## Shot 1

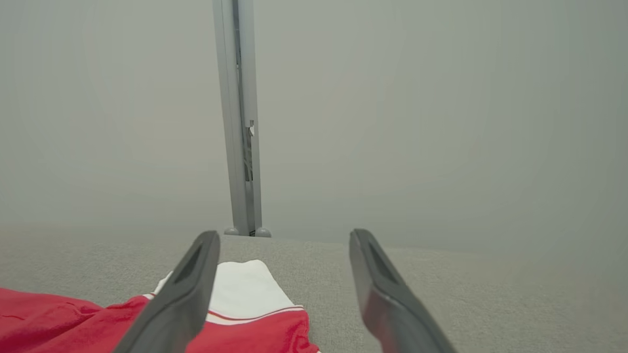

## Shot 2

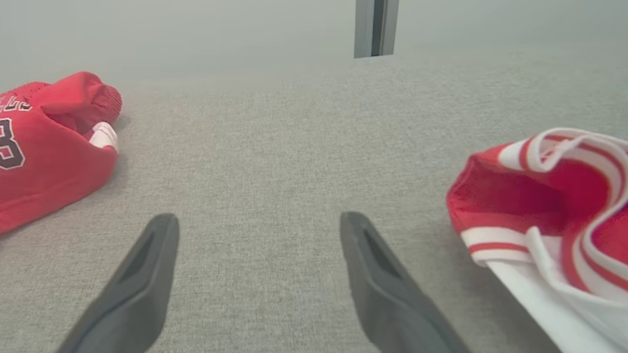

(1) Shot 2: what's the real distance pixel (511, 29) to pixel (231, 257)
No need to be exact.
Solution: 73 cm
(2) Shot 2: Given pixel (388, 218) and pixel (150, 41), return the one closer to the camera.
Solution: pixel (388, 218)
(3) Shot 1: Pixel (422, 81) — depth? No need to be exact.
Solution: 65 cm
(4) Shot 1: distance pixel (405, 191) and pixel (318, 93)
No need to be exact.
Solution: 28 cm
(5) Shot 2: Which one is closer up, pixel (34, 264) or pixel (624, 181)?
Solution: pixel (624, 181)
